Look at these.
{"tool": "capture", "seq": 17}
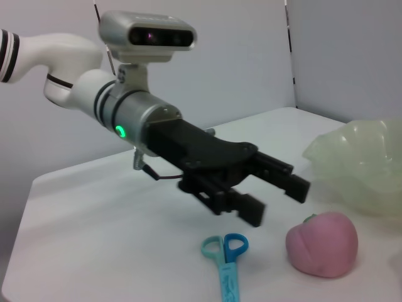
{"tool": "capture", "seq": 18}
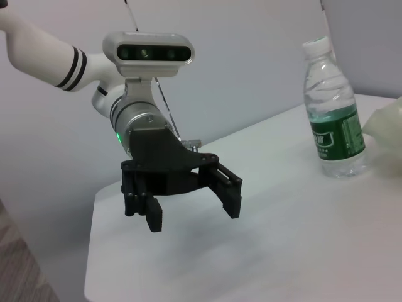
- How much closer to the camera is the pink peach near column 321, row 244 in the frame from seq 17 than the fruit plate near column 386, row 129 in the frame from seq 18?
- 15.4cm
